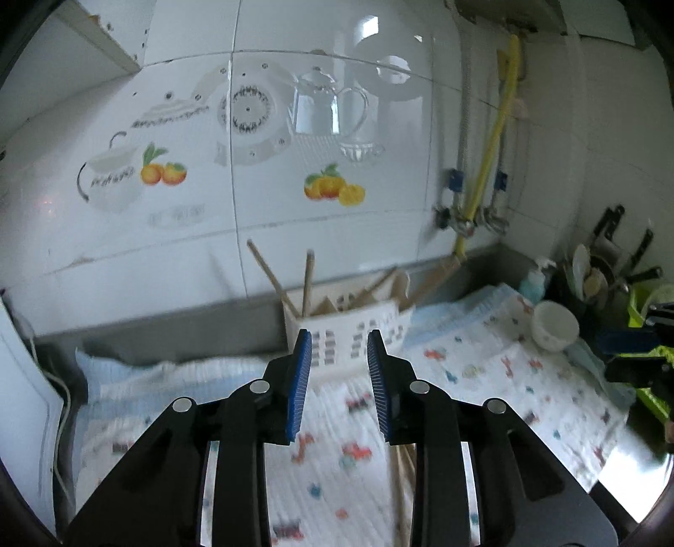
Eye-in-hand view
Query: Need depth of the soap bottle at 532,278 from the camera. Report lengths in inches. A rough figure will do. Answer in JSON.
Result: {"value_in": 19}
Query: How far does the white bowl at 554,323 sit from the soap bottle at 532,278 (inches)? A rough figure will do. Answer in JSON.
Result: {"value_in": 5}
Query: Which is closest to the camera between the white bowl at 554,323 and the white slotted basket at 359,332? Answer in JSON.
Result: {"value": "white slotted basket"}
